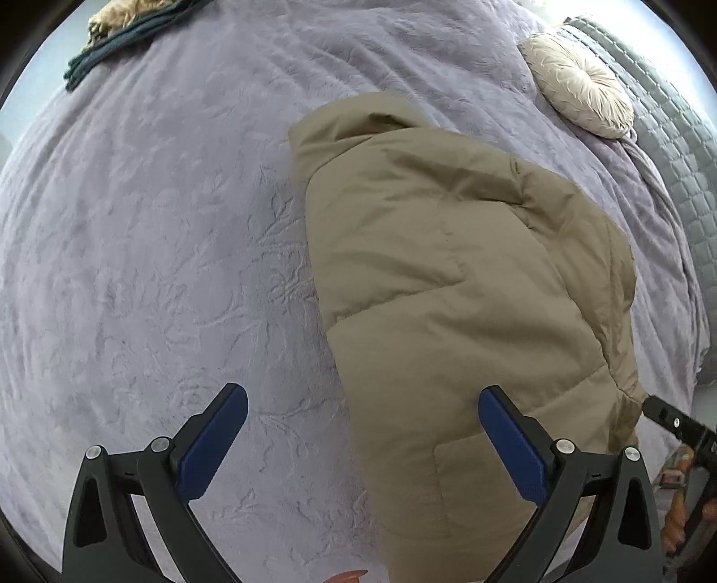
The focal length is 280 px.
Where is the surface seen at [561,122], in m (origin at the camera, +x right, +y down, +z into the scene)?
(0.501, -0.445, 0.430)

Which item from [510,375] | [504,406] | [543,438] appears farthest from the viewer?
[510,375]

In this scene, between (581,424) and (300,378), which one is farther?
(300,378)

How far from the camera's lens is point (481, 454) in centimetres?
11.3

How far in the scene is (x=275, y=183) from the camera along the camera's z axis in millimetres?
252

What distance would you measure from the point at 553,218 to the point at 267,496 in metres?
0.304

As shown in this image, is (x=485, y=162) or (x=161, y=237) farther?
(x=161, y=237)

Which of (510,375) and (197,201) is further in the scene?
(197,201)

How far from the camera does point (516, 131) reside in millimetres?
370

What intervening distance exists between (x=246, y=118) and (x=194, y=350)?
280mm

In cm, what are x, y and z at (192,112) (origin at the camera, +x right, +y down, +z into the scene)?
(-24.4, -28.2, 28.4)

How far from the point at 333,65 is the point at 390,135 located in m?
0.331

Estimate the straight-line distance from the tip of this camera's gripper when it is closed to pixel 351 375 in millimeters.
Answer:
23

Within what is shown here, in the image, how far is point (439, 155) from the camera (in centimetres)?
16.5

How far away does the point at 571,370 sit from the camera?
0.408ft

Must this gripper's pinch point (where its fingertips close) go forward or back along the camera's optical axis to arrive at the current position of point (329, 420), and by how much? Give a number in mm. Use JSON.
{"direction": "forward", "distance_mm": 68}

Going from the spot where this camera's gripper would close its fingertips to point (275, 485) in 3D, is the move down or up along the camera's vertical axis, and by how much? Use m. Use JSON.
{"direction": "down", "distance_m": 0.109}

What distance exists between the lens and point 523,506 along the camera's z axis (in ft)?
0.326

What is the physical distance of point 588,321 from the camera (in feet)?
0.451

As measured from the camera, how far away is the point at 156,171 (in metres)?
0.238

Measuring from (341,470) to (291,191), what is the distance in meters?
0.252

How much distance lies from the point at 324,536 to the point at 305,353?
0.157 m

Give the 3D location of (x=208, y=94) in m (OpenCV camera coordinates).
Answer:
(-0.235, -0.329, 0.296)

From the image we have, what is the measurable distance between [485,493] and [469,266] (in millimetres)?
124

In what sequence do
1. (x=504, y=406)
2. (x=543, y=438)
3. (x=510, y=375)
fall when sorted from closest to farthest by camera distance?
(x=543, y=438) → (x=504, y=406) → (x=510, y=375)

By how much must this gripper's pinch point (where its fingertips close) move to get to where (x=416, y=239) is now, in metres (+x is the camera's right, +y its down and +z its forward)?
(0.033, -0.071, 0.023)

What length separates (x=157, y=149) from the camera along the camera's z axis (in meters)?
0.258
